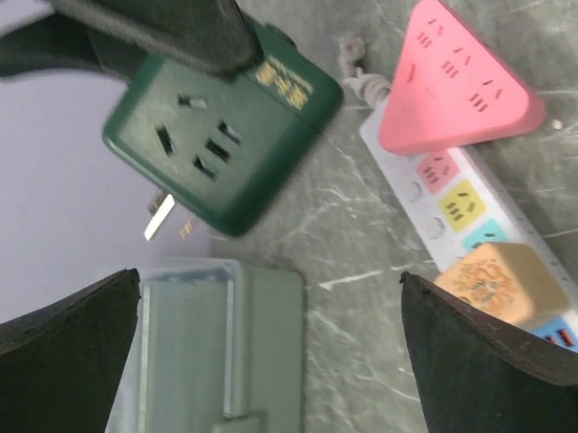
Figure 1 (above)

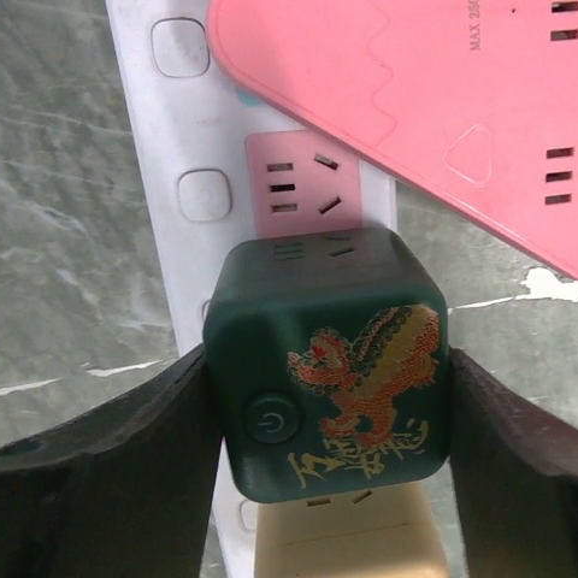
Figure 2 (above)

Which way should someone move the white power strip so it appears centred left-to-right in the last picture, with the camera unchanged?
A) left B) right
B

